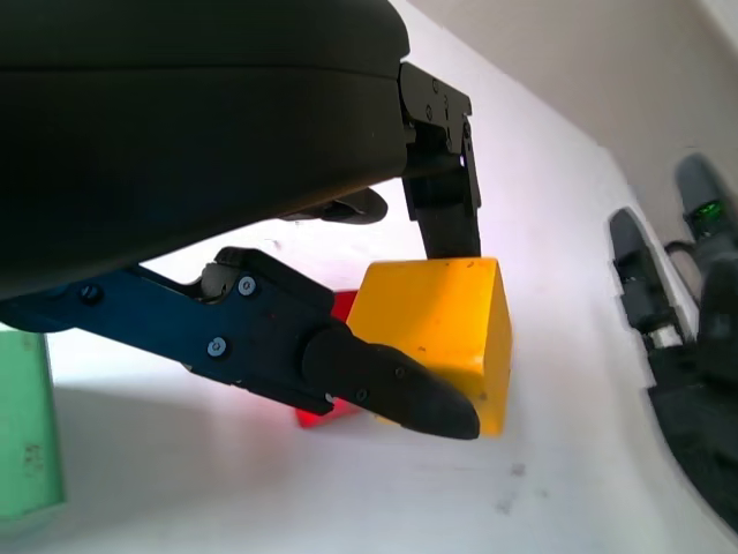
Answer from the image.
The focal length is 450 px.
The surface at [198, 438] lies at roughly 18.0 cm from the camera.
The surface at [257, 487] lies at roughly 18.4 cm from the camera.
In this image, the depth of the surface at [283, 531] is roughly 18.1 cm.
